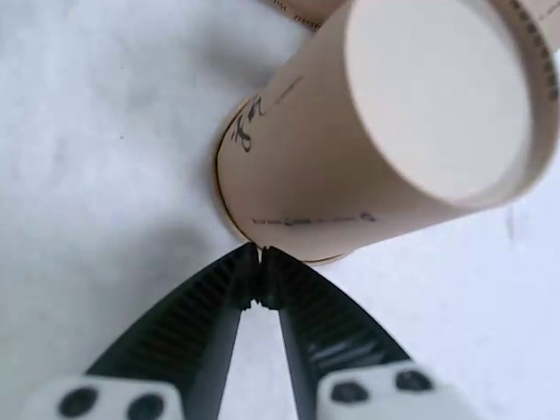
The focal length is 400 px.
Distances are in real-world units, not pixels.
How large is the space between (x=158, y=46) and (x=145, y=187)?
0.06 m

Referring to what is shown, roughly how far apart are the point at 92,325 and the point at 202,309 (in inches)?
2.53

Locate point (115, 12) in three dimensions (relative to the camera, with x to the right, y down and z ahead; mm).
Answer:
(-65, -77, 161)

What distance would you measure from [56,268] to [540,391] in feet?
0.67

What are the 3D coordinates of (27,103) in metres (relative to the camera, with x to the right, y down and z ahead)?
(-0.089, -0.038, 0.145)

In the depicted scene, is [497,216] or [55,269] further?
[497,216]

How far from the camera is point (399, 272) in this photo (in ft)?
0.56

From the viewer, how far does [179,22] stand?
0.549 ft

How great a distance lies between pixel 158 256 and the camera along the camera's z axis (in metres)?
0.15

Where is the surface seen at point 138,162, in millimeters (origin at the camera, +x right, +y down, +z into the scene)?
(-52, -18, 151)

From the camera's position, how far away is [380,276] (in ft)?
0.55

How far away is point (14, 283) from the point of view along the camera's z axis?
0.441 feet

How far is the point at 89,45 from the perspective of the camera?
15.6 cm

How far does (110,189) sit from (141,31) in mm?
65

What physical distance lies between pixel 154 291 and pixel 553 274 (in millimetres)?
183

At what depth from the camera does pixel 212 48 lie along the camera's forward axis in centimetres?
16.9

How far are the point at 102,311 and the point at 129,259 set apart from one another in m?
0.02

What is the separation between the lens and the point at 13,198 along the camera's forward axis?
138 millimetres

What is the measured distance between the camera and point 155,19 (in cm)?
16.5
